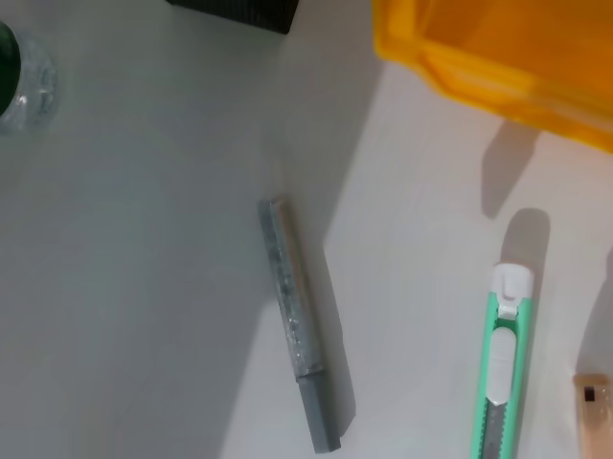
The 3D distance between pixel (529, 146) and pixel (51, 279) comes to 250 millimetres.
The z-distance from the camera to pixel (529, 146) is 228 millimetres.
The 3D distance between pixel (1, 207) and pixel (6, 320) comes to 64 millimetres.
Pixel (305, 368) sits 245 millimetres from the camera.
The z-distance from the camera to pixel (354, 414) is 248 millimetres.
